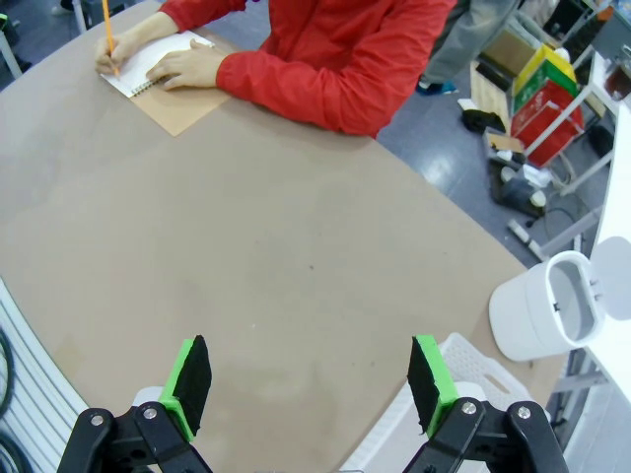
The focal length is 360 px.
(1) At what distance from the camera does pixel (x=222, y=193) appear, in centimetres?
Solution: 50.5 cm
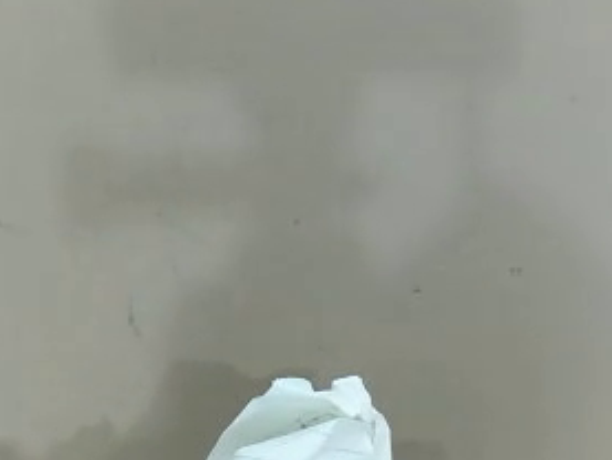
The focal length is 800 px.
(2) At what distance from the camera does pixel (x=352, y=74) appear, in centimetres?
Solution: 15.1 cm
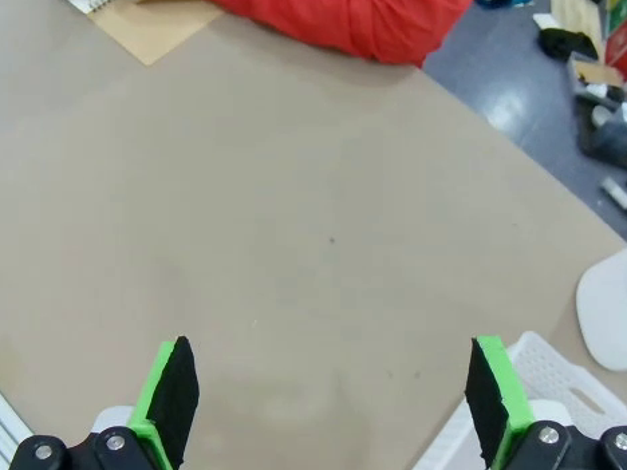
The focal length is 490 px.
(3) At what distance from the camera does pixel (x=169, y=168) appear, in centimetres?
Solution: 49.2 cm
